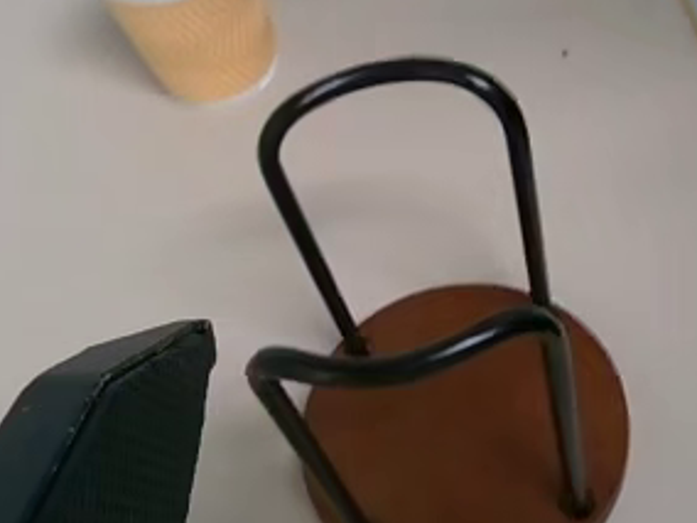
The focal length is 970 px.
Question: Which one's further back, the spot at pixel (258, 72) or the spot at pixel (15, 428)?
Options: the spot at pixel (258, 72) | the spot at pixel (15, 428)
Answer: the spot at pixel (258, 72)

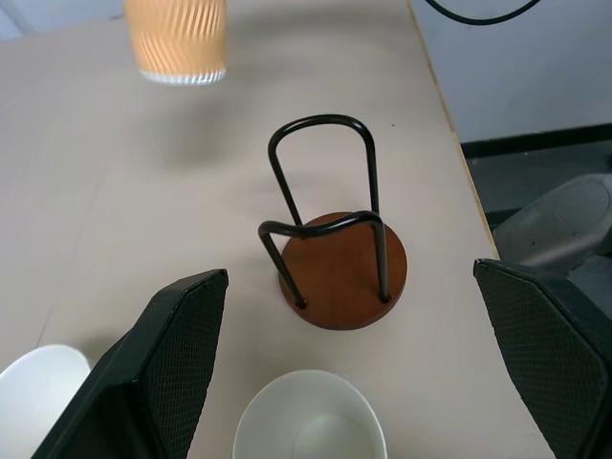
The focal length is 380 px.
Question: Which one's further back, the spot at pixel (503, 230) or the spot at pixel (448, 173)?
Options: the spot at pixel (448, 173) | the spot at pixel (503, 230)
Answer: the spot at pixel (503, 230)

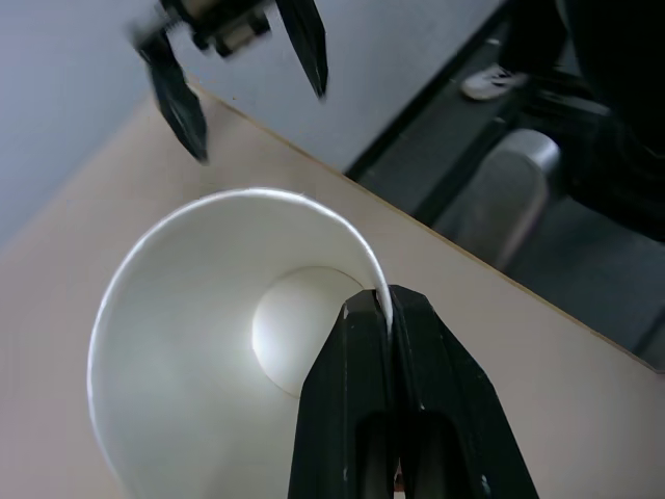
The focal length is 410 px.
Question: Which one's further back, the spot at pixel (271, 313) or the spot at pixel (130, 479)?
Options: the spot at pixel (130, 479) | the spot at pixel (271, 313)
Answer: the spot at pixel (271, 313)

